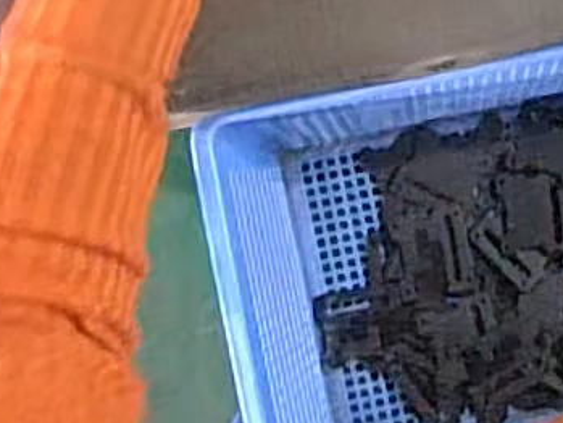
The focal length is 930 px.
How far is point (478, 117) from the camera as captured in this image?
54.7 cm

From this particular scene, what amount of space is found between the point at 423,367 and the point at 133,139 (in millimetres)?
248

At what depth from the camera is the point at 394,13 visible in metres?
0.438

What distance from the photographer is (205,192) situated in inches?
18.76

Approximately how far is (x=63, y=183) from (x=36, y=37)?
5.6cm

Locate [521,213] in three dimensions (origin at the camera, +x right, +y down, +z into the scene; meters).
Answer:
(0.143, 0.003, 0.539)

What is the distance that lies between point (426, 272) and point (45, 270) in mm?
248

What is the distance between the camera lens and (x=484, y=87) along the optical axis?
53.7cm

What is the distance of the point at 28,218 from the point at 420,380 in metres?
0.272

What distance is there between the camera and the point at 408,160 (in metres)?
0.555

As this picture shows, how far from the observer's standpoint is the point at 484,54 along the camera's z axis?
43.7cm

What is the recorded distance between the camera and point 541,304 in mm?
537

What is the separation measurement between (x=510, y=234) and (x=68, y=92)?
0.912 feet

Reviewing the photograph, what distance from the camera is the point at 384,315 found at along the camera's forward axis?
0.559 meters

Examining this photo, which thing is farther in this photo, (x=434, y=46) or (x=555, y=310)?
(x=555, y=310)

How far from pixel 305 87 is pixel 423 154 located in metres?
0.131

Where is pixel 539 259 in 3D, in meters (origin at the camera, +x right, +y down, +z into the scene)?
(0.153, 0.030, 0.537)

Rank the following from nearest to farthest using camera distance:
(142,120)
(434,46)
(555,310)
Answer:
(142,120)
(434,46)
(555,310)

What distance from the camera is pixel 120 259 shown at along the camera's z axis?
1.303ft

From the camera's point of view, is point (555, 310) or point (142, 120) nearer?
point (142, 120)

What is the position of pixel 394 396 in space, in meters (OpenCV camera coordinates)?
(0.069, 0.109, 0.562)

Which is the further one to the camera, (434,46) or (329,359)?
(329,359)

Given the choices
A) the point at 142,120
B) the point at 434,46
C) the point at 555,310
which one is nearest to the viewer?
the point at 142,120
